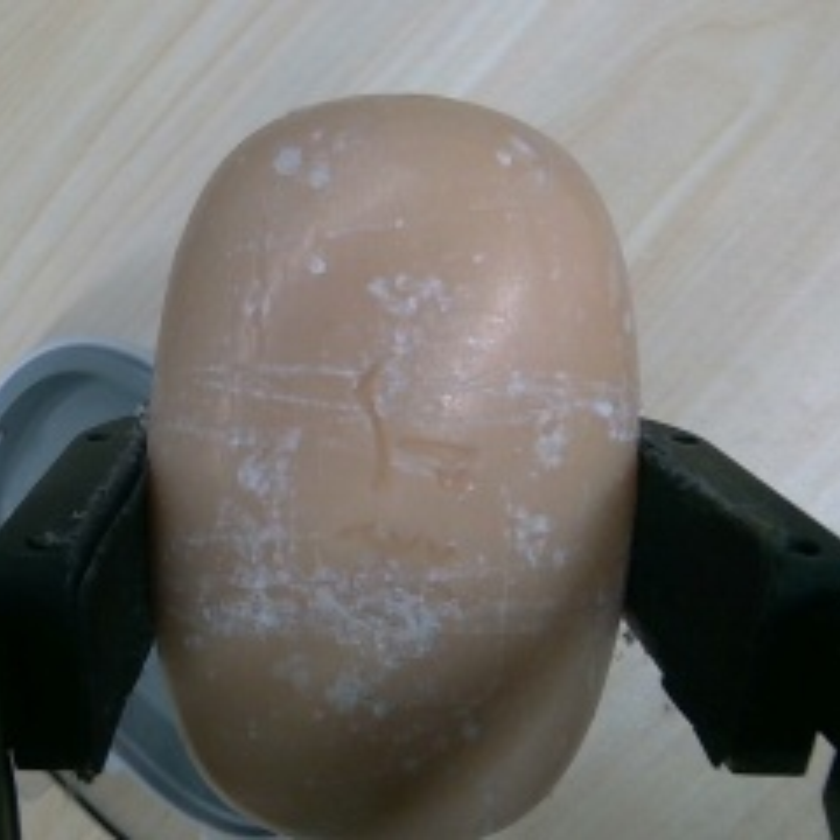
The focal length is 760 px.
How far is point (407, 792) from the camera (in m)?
0.079
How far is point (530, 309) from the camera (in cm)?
7.5
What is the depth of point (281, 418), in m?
0.076
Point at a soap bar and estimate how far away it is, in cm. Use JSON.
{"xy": [393, 421], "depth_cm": 7.4}
